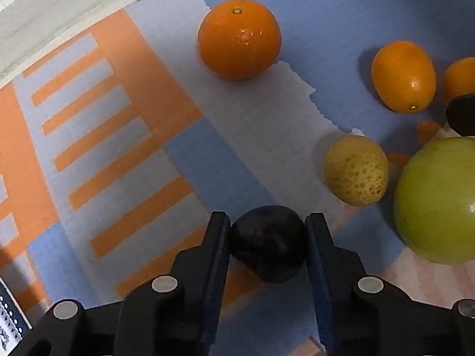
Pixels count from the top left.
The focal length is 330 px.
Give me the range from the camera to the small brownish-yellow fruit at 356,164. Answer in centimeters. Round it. 12
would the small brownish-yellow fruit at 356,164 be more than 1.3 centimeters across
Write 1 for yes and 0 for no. 1
